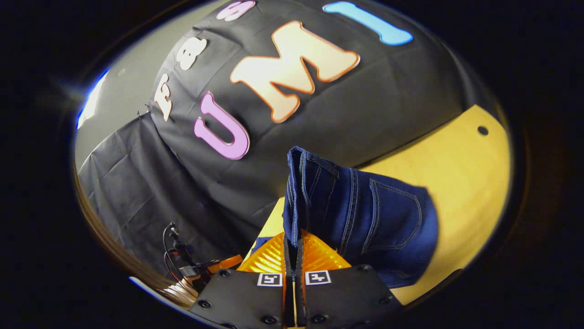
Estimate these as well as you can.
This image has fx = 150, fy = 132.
Prompt: what is distance of the point at <395, 109> to the camera
Response: 320 millimetres

Prompt: What's the depth of the point at <404, 111> in this frame?
Response: 319 millimetres

Prompt: Estimate, in the real 3D scene, the distance from the point at <395, 109> to the point at <375, 80>.
Response: 112 millimetres

Prompt: What's the range from the camera to the point at <383, 97>?
Response: 308 millimetres

